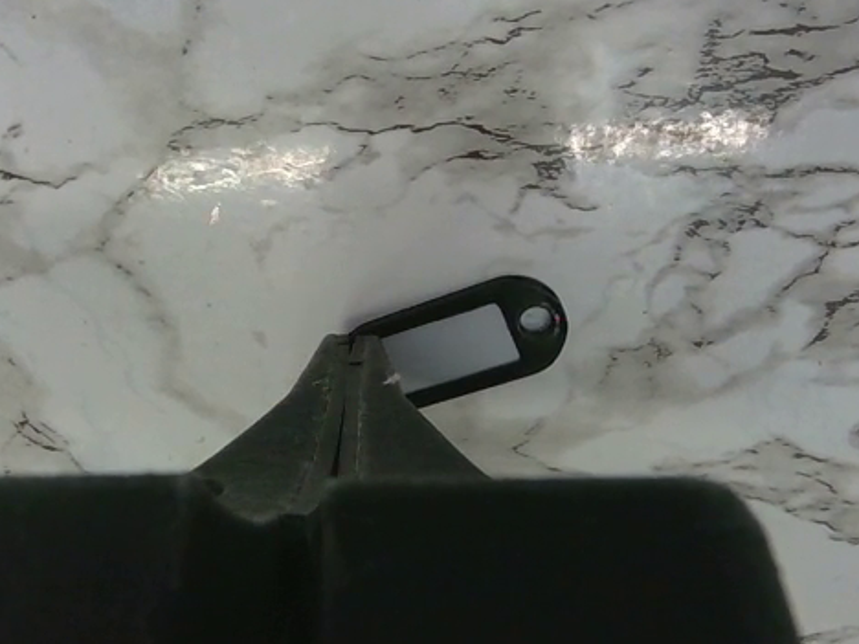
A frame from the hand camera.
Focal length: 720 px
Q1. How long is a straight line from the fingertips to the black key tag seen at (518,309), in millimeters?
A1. ~35mm

